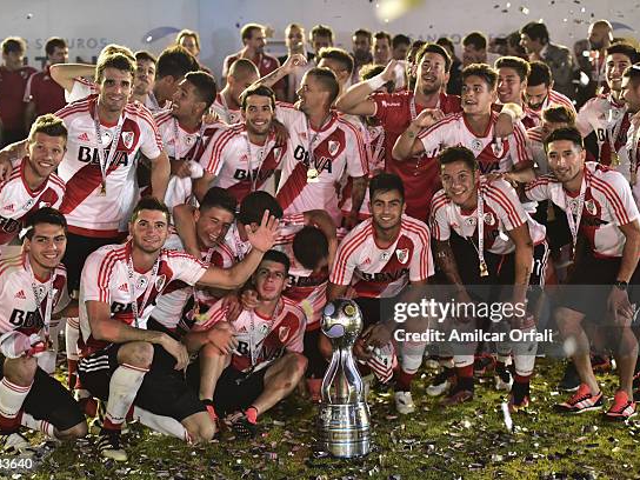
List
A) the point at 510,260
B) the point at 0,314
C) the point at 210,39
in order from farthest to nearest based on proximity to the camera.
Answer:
the point at 210,39
the point at 510,260
the point at 0,314

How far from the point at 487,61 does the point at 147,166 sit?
6.54 metres

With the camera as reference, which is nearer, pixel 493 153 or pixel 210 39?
pixel 493 153

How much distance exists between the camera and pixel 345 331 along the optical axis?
9524 millimetres

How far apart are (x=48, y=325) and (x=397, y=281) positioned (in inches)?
90.2

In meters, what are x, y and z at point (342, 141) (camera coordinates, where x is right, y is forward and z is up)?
(0.13, 12.22, 0.57)

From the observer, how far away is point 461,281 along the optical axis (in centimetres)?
1151

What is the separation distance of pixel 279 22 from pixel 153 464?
1213 cm

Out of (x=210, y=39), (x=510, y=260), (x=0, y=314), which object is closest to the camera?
(x=0, y=314)

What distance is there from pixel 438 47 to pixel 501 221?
149cm

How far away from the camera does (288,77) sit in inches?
693

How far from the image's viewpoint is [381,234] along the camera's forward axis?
36.4ft

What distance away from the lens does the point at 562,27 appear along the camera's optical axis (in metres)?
20.3

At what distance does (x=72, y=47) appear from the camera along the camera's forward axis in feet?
69.9

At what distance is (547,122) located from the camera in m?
11.9

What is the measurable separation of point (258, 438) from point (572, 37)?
35.9ft

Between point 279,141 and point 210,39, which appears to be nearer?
point 279,141

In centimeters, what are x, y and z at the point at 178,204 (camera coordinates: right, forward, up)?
(-77, 1145, 19)

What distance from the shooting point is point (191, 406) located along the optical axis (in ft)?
32.5

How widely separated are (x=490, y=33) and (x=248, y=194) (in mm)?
9807

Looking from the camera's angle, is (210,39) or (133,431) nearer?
(133,431)

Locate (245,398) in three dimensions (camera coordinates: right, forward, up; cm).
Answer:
(-37, 1061, -79)

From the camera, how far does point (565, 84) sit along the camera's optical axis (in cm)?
1679
